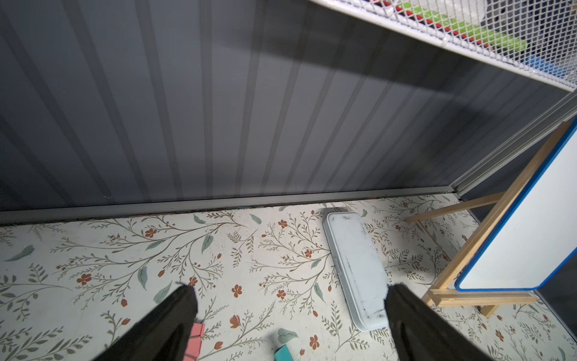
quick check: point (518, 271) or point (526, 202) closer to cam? point (526, 202)
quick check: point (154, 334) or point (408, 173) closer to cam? point (154, 334)
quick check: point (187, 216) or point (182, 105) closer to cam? point (182, 105)
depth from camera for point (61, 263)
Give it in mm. 289
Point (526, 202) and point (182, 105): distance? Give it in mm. 481
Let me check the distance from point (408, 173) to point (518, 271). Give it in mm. 287
